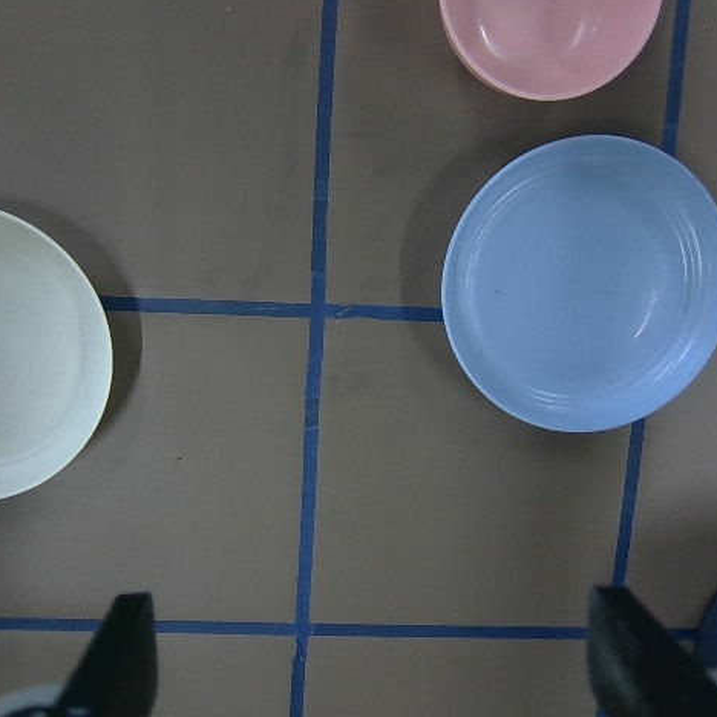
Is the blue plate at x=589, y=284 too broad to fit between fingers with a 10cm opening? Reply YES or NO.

YES

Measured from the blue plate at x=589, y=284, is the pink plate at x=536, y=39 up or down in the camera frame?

up

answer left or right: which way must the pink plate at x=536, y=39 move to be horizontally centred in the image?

left

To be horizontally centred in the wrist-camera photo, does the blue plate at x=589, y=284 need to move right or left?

left

